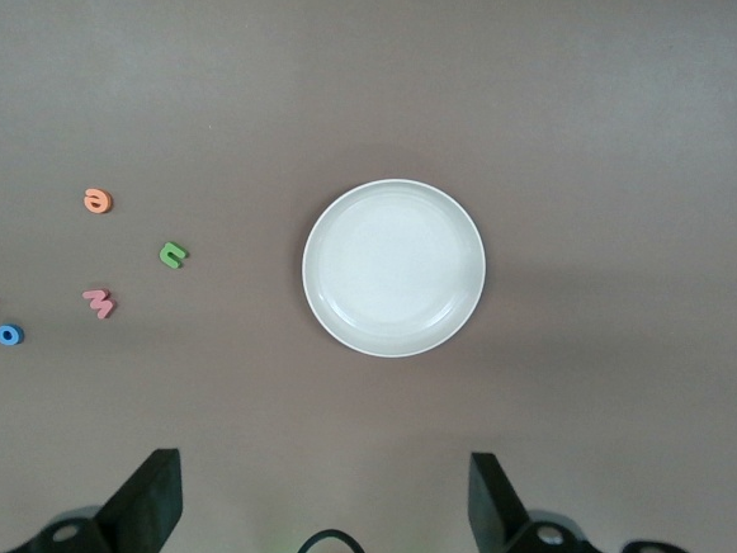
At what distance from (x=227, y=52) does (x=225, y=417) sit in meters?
0.416

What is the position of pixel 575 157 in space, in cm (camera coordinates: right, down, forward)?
(22.2, -12.8, 53.1)

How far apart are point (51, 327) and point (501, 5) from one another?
1.989ft

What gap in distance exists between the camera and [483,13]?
19.43 inches

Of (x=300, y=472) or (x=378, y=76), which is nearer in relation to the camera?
(x=378, y=76)

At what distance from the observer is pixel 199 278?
1.817 ft

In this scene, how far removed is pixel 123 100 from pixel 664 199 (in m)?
0.590

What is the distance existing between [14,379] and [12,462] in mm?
117

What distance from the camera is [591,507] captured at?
25.28 inches

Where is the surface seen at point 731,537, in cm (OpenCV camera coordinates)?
(48.7, 35.0, 65.5)

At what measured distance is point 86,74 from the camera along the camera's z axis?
497 mm

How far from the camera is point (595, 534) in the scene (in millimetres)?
652

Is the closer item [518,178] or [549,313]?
[518,178]

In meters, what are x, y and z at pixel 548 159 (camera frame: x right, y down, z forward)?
(0.193, -0.126, 0.531)

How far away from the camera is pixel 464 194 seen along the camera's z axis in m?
0.538

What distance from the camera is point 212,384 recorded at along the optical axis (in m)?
0.588

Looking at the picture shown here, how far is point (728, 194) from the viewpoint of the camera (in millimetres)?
545

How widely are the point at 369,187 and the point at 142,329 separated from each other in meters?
0.312

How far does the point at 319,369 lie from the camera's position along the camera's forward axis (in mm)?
586

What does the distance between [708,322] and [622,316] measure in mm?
106

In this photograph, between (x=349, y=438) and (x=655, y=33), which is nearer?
(x=655, y=33)
